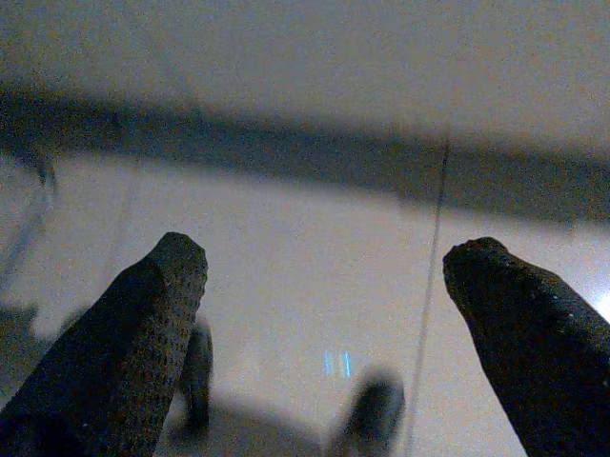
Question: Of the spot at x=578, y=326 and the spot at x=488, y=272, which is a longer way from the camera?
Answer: spot at x=488, y=272

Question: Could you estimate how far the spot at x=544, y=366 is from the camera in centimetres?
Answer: 6.7

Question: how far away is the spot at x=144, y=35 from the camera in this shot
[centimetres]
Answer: 52.9

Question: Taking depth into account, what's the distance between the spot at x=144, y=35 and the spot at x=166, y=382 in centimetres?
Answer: 57.3

